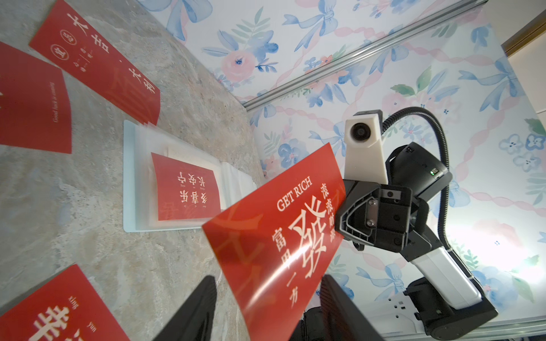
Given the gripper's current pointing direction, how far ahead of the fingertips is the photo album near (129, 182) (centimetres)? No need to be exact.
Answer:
around 15 centimetres
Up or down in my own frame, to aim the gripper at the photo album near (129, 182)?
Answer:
down
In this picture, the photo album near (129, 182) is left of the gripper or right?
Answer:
left
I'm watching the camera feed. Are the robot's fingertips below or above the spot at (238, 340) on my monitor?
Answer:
above
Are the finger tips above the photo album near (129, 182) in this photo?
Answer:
no
